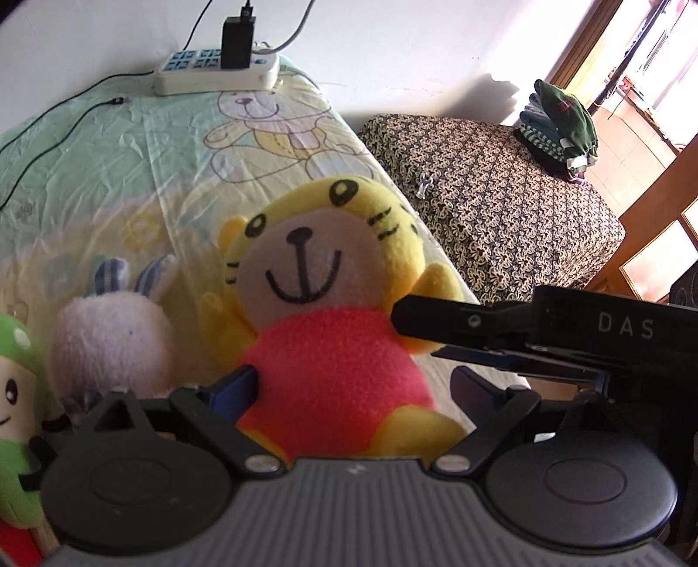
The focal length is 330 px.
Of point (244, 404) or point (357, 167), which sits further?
point (357, 167)

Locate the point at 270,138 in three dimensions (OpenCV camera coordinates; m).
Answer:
(-0.091, -0.155, 0.297)

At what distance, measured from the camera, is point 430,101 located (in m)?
0.706

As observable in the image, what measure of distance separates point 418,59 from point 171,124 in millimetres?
547

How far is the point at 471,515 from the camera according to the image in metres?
0.044

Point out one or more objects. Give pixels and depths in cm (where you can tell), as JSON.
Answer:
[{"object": "bed", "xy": [109, 144], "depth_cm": 24.2}, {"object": "black adapter", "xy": [235, 42], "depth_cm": 26.8}, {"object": "yellow tiger plush", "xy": [323, 314], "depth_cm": 14.0}, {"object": "green-capped doll", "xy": [15, 392]}]

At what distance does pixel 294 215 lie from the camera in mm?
157

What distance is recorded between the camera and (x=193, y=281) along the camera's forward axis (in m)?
0.204

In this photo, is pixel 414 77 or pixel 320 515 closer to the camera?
pixel 320 515

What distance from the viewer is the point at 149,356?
117mm

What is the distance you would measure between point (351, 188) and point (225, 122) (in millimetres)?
234

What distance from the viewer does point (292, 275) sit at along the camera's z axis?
0.481 feet

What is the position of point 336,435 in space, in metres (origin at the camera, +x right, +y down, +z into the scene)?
(-0.008, 0.051, 0.106)

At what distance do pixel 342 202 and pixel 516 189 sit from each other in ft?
2.005

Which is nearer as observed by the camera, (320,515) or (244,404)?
(320,515)

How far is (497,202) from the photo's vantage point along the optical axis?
57.0 centimetres

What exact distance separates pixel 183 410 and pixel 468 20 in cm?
81.4

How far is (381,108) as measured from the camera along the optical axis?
2.160ft
